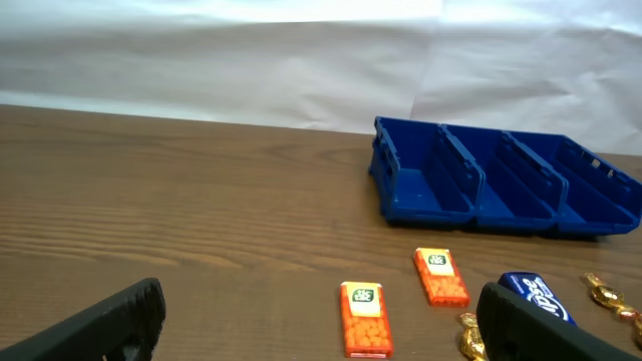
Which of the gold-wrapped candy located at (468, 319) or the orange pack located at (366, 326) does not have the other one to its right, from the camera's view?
the gold-wrapped candy
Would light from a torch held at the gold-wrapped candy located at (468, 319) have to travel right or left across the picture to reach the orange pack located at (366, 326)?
left
